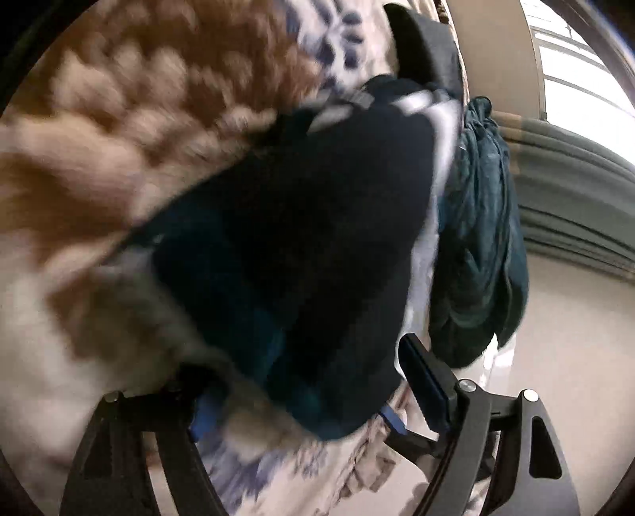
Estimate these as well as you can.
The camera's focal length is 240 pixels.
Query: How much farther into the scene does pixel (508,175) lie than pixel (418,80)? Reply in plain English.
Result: Approximately 36.6 centimetres.
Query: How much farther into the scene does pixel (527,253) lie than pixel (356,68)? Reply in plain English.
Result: Approximately 107.5 centimetres.
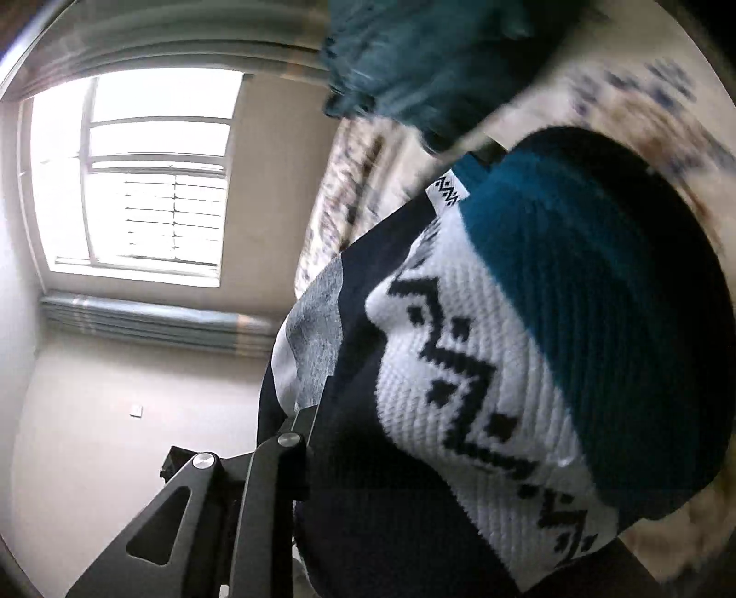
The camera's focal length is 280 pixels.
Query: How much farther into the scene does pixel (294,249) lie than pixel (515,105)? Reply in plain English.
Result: Approximately 136.7 centimetres.
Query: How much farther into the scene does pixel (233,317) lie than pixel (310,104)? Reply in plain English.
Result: Approximately 74.4 centimetres.
